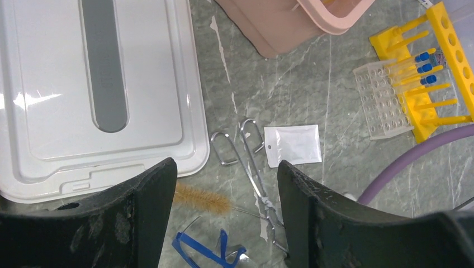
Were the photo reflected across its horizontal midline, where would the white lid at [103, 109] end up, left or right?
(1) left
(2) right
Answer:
1
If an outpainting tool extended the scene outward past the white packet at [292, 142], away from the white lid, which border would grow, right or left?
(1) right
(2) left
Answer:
1
